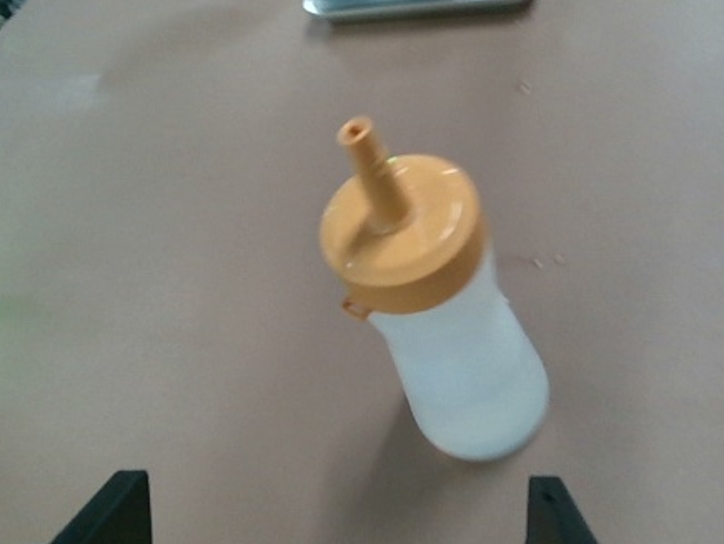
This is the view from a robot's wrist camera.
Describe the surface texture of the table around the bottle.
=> The tabletop looks mostly smooth and plain, with a few tiny specks scattered on it.
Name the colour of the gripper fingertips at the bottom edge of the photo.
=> Black
Need depth of the orange nozzle cap at pixel (400, 225) from the camera.
=> 20 cm
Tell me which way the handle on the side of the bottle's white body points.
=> The bottle's white body has no handle.
What's the distance from my viewpoint to the spot at (553, 375)?
=> 33 cm
